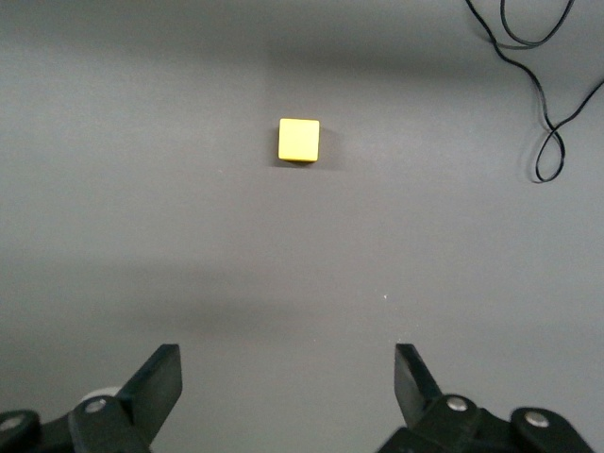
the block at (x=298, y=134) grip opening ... 4.9 centimetres
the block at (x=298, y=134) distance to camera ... 46.0 centimetres
